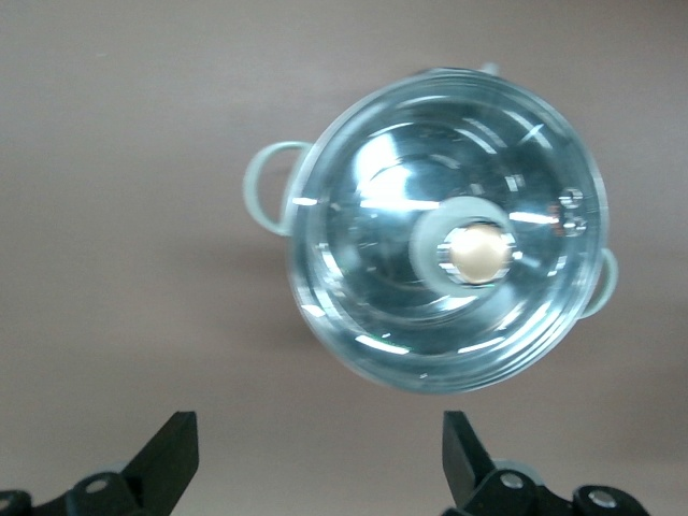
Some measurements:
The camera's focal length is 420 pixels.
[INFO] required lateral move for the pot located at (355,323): Right
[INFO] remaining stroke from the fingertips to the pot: 0.19 m
